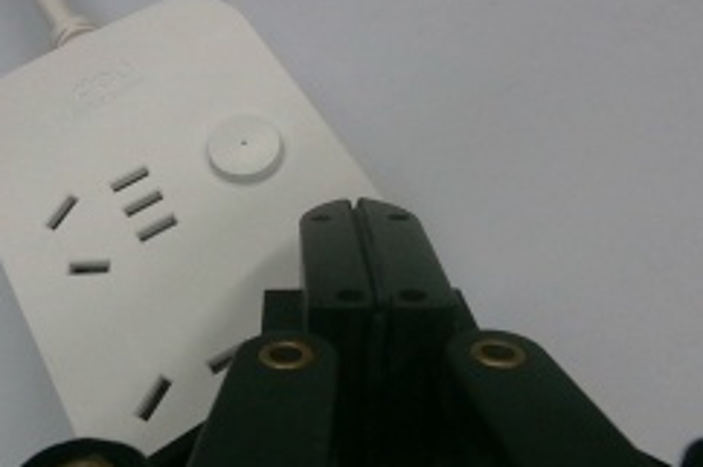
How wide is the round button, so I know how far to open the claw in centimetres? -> approx. 1.5 cm
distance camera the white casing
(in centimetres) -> approx. 12.8 cm
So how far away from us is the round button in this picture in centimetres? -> approx. 12.1 cm
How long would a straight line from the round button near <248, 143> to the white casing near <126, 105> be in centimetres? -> approx. 2.8 cm
